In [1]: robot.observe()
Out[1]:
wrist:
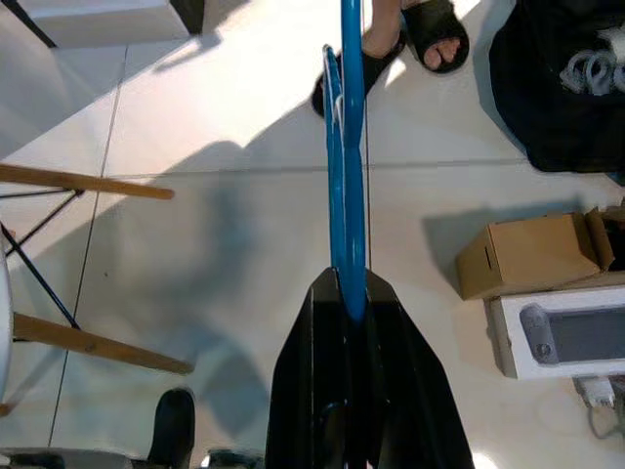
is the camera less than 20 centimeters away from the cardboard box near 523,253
no

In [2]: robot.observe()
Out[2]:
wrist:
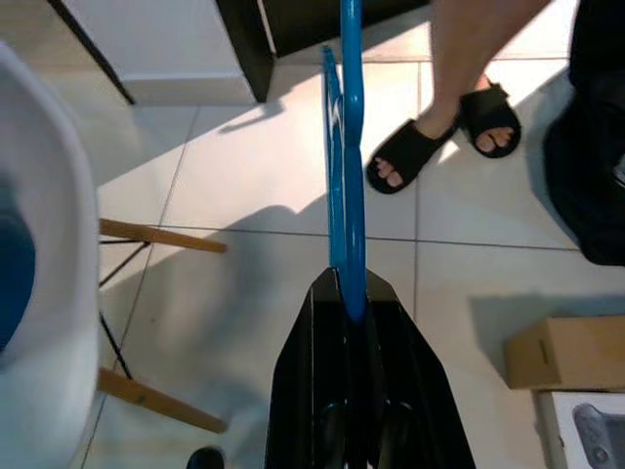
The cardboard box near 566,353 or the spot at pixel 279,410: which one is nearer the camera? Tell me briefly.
The spot at pixel 279,410, I think.

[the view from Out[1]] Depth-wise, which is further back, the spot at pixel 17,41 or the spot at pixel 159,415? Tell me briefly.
That would be the spot at pixel 17,41.

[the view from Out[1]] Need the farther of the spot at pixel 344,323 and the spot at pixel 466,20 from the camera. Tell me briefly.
the spot at pixel 466,20

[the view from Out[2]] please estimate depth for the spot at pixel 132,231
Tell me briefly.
It's 67.5 centimeters away.

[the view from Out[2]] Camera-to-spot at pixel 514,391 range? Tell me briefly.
Its depth is about 64.2 centimeters.

